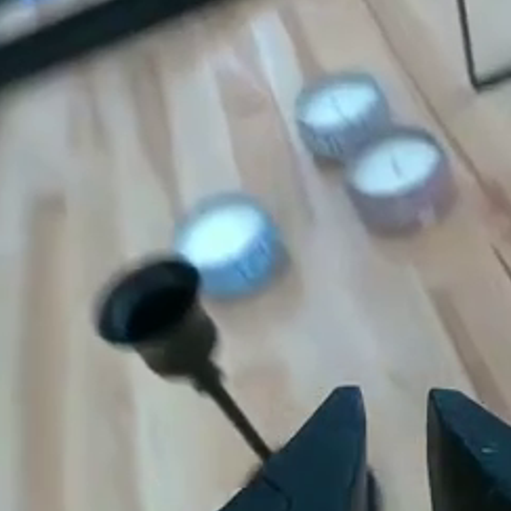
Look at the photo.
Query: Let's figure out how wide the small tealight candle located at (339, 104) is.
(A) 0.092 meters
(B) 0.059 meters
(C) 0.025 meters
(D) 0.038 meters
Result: B
